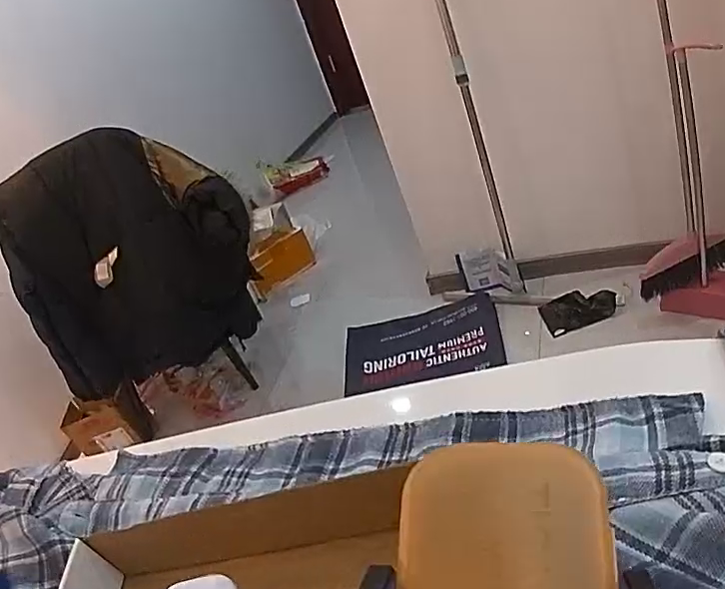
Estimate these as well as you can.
Can you see a can?

Nope.

How far from the camera would you say the spot at pixel (676, 27) is?

About 4.0 ft.

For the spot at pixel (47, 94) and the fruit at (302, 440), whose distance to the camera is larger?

Not in view.

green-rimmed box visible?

Nope.

Find a cardboard box. Give the pixel, then the depth in feet.

(263, 517), 0.9 ft

